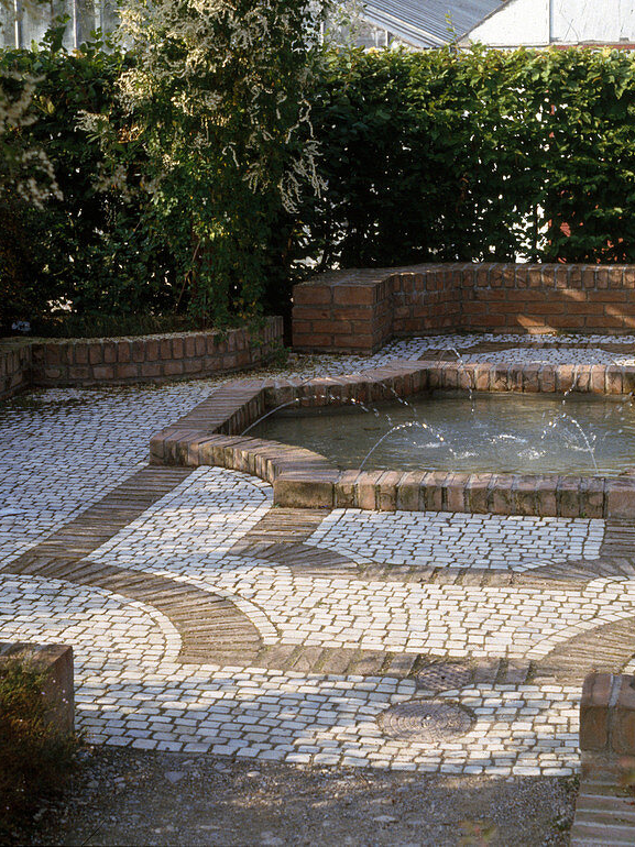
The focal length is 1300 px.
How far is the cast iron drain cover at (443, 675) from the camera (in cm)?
463.7
